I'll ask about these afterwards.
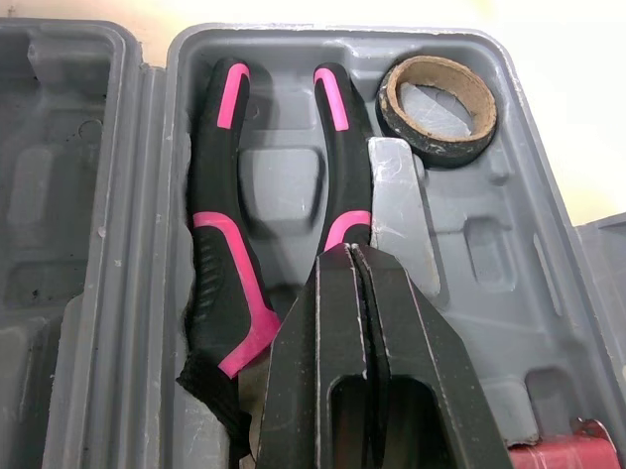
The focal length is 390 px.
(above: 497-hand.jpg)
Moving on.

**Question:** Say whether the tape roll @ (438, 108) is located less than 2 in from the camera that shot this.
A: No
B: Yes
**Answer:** A

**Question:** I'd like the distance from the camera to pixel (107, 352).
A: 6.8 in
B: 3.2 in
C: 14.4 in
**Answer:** B

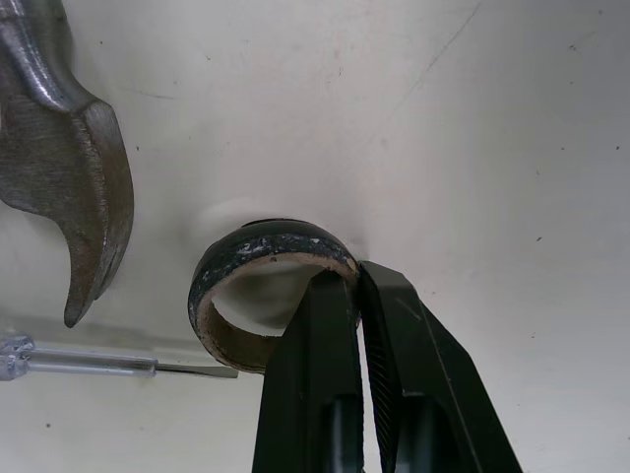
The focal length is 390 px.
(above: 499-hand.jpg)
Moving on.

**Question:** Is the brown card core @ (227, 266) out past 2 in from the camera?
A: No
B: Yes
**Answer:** B

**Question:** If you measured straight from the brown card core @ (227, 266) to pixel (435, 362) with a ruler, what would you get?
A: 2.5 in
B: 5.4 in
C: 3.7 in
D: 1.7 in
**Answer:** D

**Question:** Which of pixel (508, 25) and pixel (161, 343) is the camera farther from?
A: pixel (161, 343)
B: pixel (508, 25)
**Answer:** A

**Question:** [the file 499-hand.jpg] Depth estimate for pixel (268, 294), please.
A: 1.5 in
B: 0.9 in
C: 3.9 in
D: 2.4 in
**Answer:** C

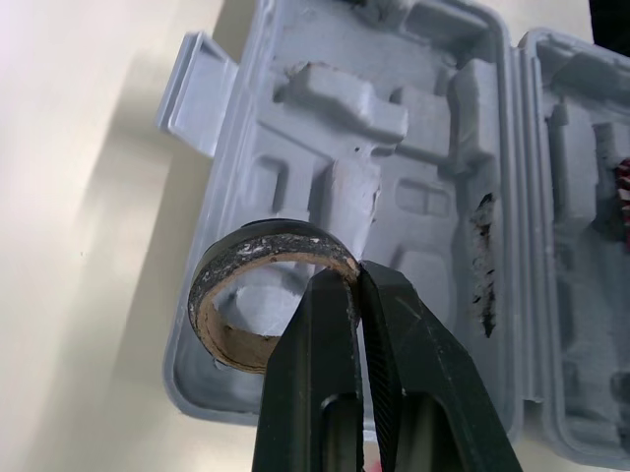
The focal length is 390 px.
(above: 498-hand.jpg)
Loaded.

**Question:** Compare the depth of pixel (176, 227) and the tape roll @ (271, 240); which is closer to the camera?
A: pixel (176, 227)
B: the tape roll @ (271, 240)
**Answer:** B

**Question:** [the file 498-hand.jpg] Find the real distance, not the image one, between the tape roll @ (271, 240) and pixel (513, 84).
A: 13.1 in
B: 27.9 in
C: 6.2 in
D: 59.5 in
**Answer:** C

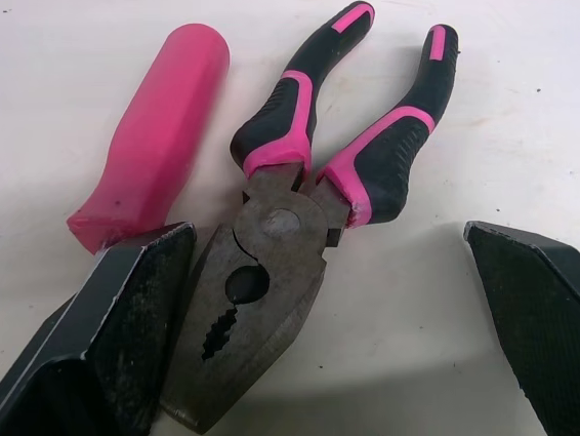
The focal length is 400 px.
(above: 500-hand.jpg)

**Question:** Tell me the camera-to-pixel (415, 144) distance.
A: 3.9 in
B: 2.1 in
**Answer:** A

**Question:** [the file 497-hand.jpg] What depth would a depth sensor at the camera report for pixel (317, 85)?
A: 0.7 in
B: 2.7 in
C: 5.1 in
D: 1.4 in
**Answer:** C

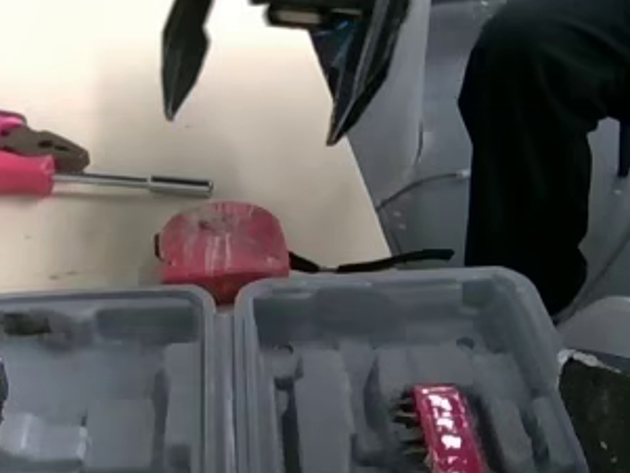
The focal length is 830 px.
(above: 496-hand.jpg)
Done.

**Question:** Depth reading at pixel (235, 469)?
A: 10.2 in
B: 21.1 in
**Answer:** A

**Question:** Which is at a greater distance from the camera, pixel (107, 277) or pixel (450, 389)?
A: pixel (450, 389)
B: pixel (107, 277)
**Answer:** B

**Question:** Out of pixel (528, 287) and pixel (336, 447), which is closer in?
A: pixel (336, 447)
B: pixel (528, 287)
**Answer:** A

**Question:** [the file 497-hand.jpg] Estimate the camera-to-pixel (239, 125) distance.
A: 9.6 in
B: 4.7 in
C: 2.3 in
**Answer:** B

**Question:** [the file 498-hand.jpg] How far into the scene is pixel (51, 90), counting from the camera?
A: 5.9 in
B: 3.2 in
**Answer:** A

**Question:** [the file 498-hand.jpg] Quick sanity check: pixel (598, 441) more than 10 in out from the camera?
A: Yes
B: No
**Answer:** B

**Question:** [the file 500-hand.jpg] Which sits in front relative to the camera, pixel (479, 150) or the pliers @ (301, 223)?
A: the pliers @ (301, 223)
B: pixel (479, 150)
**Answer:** A

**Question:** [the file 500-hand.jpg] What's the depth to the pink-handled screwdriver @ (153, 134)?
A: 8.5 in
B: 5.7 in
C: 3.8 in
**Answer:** C

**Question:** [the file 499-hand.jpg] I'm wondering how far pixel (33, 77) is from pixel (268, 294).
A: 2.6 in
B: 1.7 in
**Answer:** A

